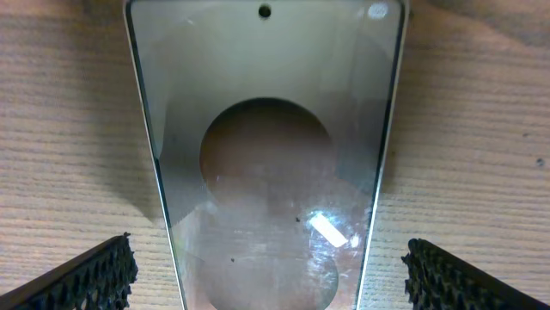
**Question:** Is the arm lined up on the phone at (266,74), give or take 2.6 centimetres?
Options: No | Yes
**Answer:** No

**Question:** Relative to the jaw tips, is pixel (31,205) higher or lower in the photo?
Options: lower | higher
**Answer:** higher

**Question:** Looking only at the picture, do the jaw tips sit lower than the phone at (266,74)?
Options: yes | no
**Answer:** yes

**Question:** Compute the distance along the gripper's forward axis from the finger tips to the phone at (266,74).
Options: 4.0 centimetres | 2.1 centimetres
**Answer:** 2.1 centimetres

